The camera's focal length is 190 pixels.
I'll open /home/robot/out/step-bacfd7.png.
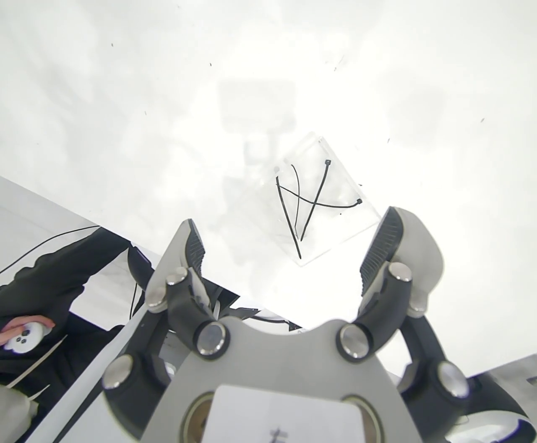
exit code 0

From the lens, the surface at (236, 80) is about 159 mm away.
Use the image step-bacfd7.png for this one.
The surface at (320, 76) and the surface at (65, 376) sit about 1102 mm from each other.
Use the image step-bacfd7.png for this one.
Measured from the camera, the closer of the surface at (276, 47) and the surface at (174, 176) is the surface at (276, 47).
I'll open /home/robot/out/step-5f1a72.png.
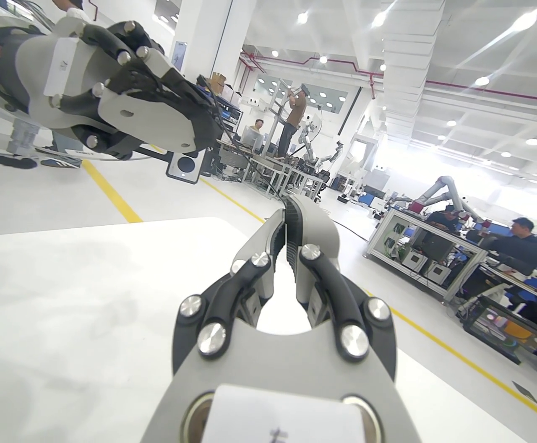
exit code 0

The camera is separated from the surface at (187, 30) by 3857 mm.
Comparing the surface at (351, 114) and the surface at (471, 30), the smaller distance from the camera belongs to the surface at (471, 30).
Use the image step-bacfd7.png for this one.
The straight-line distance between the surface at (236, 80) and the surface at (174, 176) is 115 mm.
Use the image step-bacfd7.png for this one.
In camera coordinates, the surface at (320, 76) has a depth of 154 mm.
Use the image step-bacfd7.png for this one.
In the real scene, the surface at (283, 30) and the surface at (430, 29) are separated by 109 mm, point to point.
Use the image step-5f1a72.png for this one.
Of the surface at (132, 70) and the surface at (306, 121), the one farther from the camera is the surface at (306, 121).
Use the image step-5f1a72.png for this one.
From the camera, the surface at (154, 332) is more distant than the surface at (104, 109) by 196 mm.
